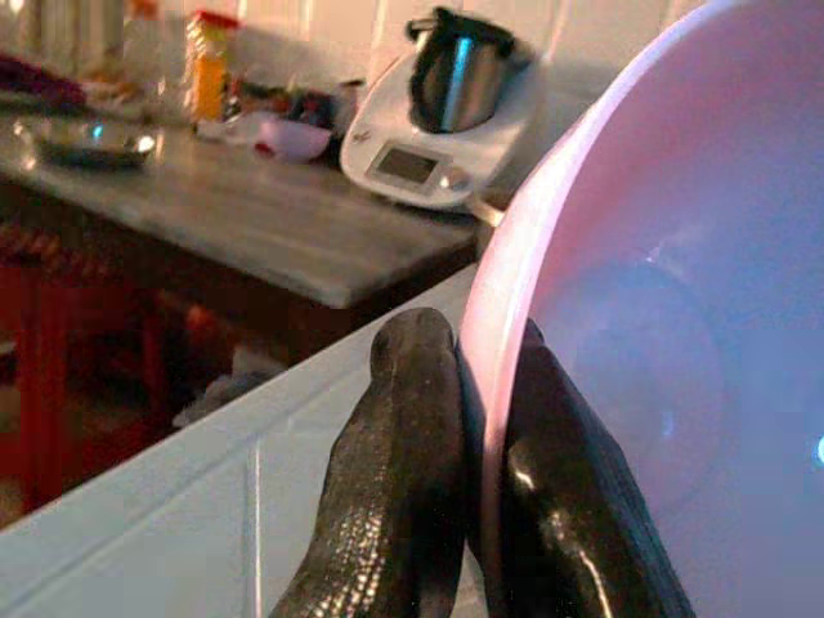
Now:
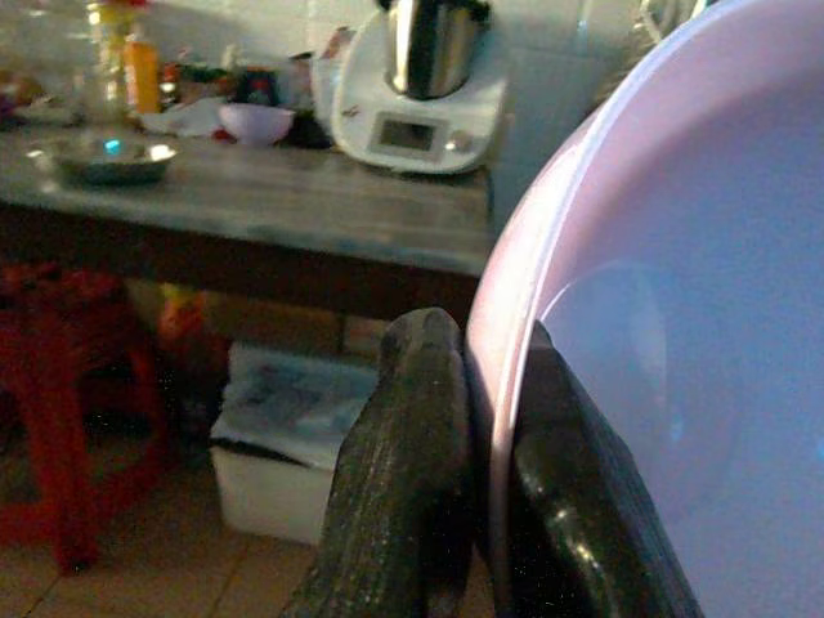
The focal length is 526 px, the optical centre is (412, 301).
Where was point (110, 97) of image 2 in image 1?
[185, 103]
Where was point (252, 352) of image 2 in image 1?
[254, 354]
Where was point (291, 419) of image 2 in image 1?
hidden
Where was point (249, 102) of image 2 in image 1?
[298, 120]
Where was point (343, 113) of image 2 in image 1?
[354, 137]
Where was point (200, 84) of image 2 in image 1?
[256, 99]
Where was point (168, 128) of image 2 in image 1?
[219, 134]
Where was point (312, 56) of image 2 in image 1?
[362, 83]
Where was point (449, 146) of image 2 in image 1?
[444, 181]
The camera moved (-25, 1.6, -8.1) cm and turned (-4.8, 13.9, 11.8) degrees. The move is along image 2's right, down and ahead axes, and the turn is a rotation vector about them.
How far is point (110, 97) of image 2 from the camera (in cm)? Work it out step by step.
In image 1: (185, 103)
Lens distortion: small
With the camera's turn undone = (185, 103) rotated by (4.8, -13.9, -11.8) degrees = (-51, 89)
Disparity in x = -51 - 110 = -161 px
Pixels from centre = -51 - 412 = -463 px
Depth = (focal length × move right - pixels from centre × move ahead) / disparity = (526 × (-25) - (-463) × (-8.1)) / (-161) = (-13150 - 3750.3) / (-161) = -16900.3 / (-161) = 105.0 cm
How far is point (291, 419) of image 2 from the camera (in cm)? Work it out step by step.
In image 1: hidden, so can't triangulate
Depth by eye ≈ 96.4 cm
